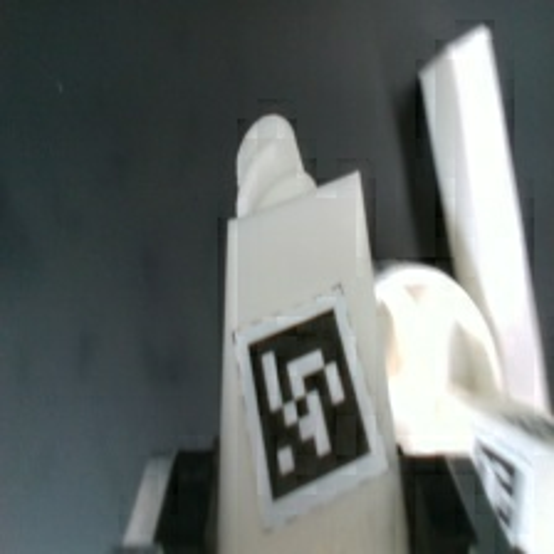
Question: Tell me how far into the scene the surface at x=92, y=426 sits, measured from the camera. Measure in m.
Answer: roughly 0.192 m

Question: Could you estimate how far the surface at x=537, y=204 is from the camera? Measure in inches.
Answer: roughly 8.7 in

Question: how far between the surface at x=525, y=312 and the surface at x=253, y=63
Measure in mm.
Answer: roughly 156 mm

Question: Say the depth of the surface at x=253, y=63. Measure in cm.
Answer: roughly 20.2 cm

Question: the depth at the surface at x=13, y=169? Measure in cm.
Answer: roughly 18.7 cm

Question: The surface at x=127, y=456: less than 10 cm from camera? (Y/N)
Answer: N

